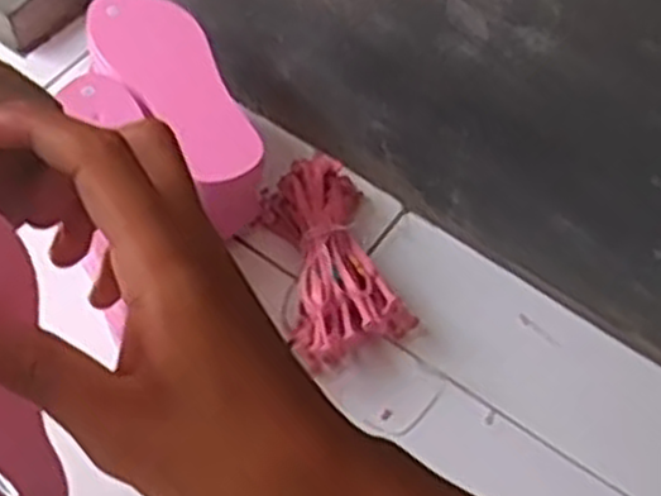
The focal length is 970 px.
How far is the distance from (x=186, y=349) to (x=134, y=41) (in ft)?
2.17

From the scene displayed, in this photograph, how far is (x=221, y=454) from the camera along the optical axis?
0.892 feet

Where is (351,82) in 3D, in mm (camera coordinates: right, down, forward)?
(20, -155, 916)

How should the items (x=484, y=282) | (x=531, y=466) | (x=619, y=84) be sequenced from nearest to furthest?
(x=619, y=84) < (x=531, y=466) < (x=484, y=282)

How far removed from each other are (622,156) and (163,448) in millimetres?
583

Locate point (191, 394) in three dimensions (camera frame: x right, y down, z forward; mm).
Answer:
(-39, 41, 271)

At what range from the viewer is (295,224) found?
921 mm

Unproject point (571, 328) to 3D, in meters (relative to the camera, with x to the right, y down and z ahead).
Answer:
(0.223, 0.074, 0.913)

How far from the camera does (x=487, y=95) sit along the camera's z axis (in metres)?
0.82

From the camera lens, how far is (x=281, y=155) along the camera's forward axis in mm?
1007

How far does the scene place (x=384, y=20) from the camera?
837 mm

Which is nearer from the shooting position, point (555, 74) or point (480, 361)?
point (555, 74)

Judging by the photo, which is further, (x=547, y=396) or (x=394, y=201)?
(x=394, y=201)

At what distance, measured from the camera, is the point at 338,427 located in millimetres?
308

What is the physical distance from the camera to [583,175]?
0.81 m

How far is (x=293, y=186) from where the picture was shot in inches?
36.34

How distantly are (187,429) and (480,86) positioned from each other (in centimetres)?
60.1

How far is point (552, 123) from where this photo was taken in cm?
79.2

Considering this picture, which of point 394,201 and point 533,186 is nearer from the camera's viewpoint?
point 533,186

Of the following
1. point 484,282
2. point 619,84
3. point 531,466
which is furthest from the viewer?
point 484,282

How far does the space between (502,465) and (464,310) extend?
0.15 metres

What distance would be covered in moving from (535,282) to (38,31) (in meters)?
0.58
